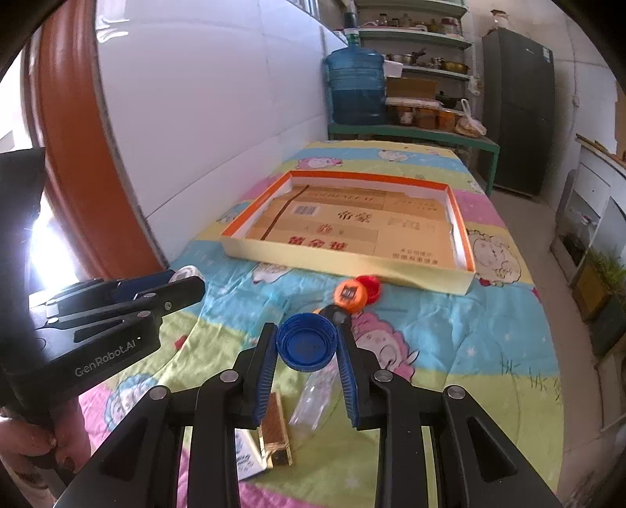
point column 121, row 154 z distance from camera (centimetres): 21.0
point column 103, row 305 camera distance (centimetres): 12.3
point column 132, row 310-point column 375, row 231 closer to camera: point column 132, row 310
point column 425, row 76 vs point column 162, row 126 nearer camera: point column 162, row 126
range point column 121, row 154 to point column 375, row 231 (centimetres): 35.2
